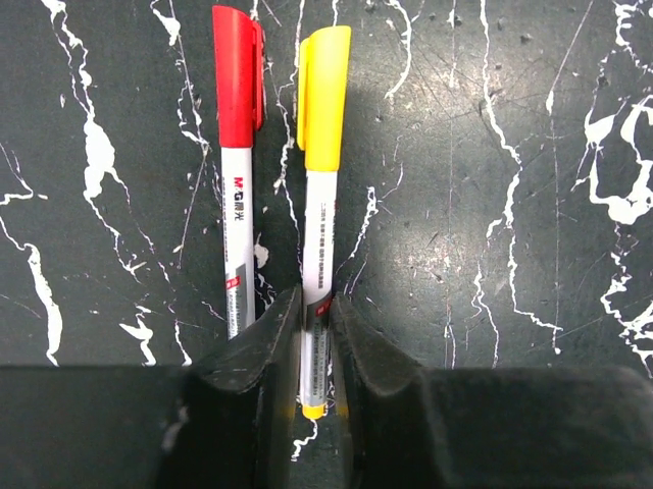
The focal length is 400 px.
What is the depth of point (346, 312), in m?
0.115
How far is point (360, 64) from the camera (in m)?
0.131
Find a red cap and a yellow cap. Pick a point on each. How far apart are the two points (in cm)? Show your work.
Red cap: pixel (237, 33), depth ≈ 12.0 cm
Yellow cap: pixel (324, 50), depth ≈ 11.1 cm
Offset in the image plane ≈ 2.8 cm
Depth offset = 12.0 - 11.1 = 0.9 cm
Distance = √(offset in the image plane² + depth offset²) = √(2.8² + 0.9²) = 2.9 cm
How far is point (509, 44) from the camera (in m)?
0.126
